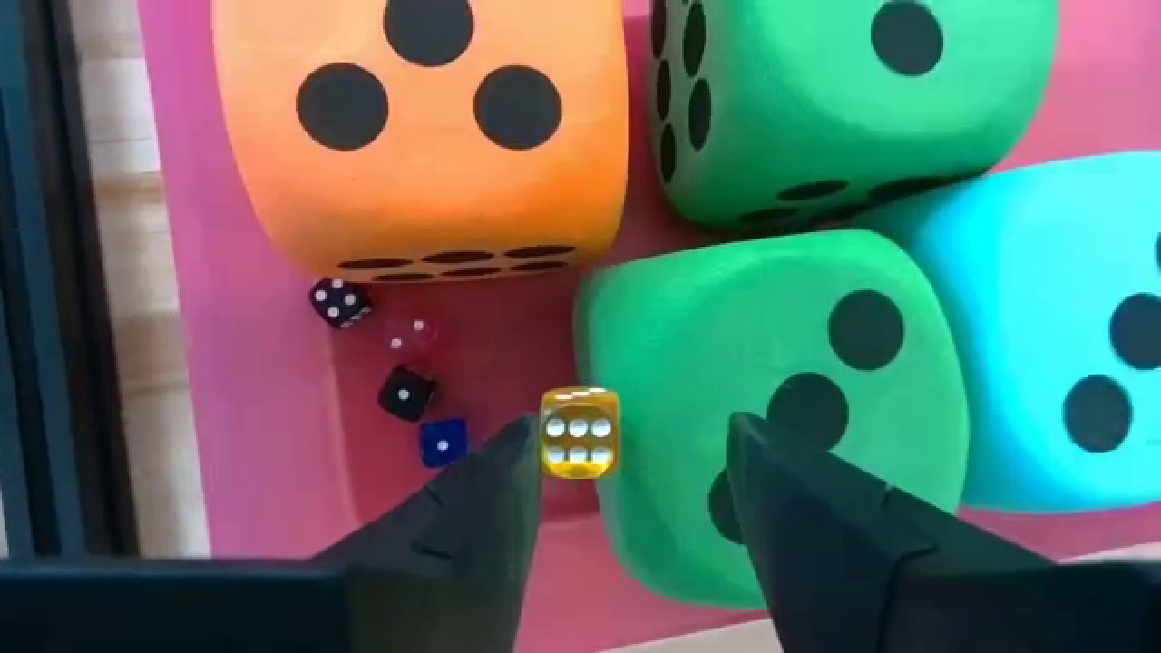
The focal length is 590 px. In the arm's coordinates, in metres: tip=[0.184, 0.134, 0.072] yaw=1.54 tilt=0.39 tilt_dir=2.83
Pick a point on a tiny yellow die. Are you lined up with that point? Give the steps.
Tiny yellow die: pixel (579, 436)
Going straight down, the gripper lands at: (632, 429)
Error right in the picture ~ -0.011 m
Error up in the picture ~ -0.001 m
Picture right, in the arm's axes = (cos(yaw), sin(yaw)) = (cos(1.54), sin(1.54)) = (0.031, 1.000)
Picture up, in the arm's axes = (-sin(yaw), cos(yaw)) = (-1.000, 0.031)
Move = error right * picture right + error up * picture up = -0.011 * (0.031, 1.000) + (-0.001) * (-1.000, 0.031) = (0.001, -0.011) m
Target = tip + move = (0.184, 0.134) + (0.001, -0.011) = (0.185, 0.123) m
Length of the move = sqrt(0.001**2 + (-0.011)**2) = 0.011 m
Lined up (within 0.02 m)? 0.011 < 0.02, so yes
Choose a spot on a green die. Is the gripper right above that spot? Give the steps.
Green die: pixel (780, 392)
Going straight down, the gripper lands at: (632, 429)
Error right in the picture ~ 0.030 m
Error up in the picture ~ 0.007 m
Picture right, in the arm's axes = (cos(yaw), sin(yaw)) = (cos(1.54), sin(1.54)) = (0.031, 1.000)
Picture up, in the arm's axes = (-sin(yaw), cos(yaw)) = (-1.000, 0.031)
Move = error right * picture right + error up * picture up = 0.030 * (0.031, 1.000) + 0.007 * (-1.000, 0.031) = (-0.006, 0.030) m
Target = tip + move = (0.184, 0.134) + (-0.006, 0.030) = (0.178, 0.164) m
Length of the move = sqrt((-0.006)**2 + 0.030**2) = 0.031 m
Lined up (within 0.02 m)? 0.031 >= 0.02, so no
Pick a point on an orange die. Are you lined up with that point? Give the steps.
Orange die: pixel (427, 126)
Going straight down, the gripper lands at: (632, 429)
Error right in the picture ~ -0.040 m
Error up in the picture ~ 0.058 m
Picture right, in the arm's axes = (cos(yaw), sin(yaw)) = (cos(1.54), sin(1.54)) = (0.031, 1.000)
Picture up, in the arm's axes = (-sin(yaw), cos(yaw)) = (-1.000, 0.031)
Move = error right * picture right + error up * picture up = -0.040 * (0.031, 1.000) + 0.058 * (-1.000, 0.031) = (-0.059, -0.038) m
Target = tip + move = (0.184, 0.134) + (-0.059, -0.038) = (0.125, 0.096) m
Length of the move = sqrt((-0.059)**2 + (-0.038)**2) = 0.070 m
Lined up (within 0.02 m)? 0.070 >= 0.02, so no
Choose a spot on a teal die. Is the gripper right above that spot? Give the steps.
Teal die: pixel (1063, 345)
Going straight down, the gripper lands at: (632, 429)
Error right in the picture ~ 0.095 m
Error up in the picture ~ 0.016 m
Picture right, in the arm's axes = (cos(yaw), sin(yaw)) = (cos(1.54), sin(1.54)) = (0.031, 1.000)
Picture up, in the arm's axes = (-sin(yaw), cos(yaw)) = (-1.000, 0.031)
Move = error right * picture right + error up * picture up = 0.095 * (0.031, 1.000) + 0.016 * (-1.000, 0.031) = (-0.013, 0.095) m
Target = tip + move = (0.184, 0.134) + (-0.013, 0.095) = (0.171, 0.229) m
Length of the move = sqrt((-0.013)**2 + 0.095**2) = 0.096 m
Lined up (within 0.02 m)? 0.096 >= 0.02, so no
